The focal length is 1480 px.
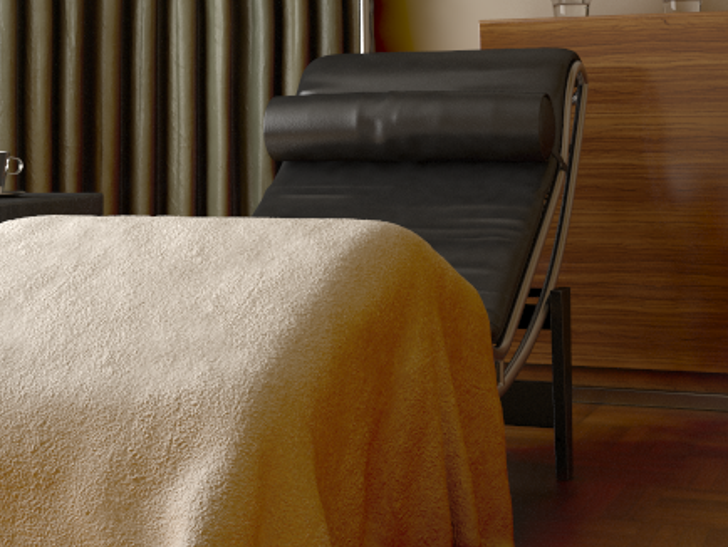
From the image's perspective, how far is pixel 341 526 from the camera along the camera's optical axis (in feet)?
5.51

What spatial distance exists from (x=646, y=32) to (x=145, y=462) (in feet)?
7.17

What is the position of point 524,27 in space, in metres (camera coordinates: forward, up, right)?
(3.49, 0.58, 0.38)

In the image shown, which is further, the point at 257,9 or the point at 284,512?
the point at 257,9

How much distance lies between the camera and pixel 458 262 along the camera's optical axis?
2.60 metres

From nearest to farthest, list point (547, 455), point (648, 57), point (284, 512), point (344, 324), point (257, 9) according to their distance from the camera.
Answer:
point (284, 512) < point (344, 324) < point (547, 455) < point (648, 57) < point (257, 9)

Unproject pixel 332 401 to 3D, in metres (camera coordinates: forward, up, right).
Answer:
(1.65, -0.14, -0.03)

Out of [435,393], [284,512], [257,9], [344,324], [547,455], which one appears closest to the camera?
[284,512]

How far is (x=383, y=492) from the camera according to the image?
5.96 feet

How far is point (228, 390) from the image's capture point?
1.54m

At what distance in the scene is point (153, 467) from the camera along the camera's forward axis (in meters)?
1.53

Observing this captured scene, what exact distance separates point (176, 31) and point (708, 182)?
1.35m

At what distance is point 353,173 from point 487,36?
779 millimetres

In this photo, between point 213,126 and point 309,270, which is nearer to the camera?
point 309,270

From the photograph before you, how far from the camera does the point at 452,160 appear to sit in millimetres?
2833

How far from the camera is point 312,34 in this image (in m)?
3.84

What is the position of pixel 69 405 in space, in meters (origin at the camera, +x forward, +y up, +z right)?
(1.58, -0.14, -0.31)

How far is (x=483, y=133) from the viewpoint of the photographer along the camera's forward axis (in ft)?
9.05

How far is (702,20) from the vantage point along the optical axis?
11.0 feet

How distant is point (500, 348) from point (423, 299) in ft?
1.73

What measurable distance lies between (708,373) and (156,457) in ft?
7.09

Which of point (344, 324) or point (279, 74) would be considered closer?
point (344, 324)

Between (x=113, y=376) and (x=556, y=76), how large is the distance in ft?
5.00
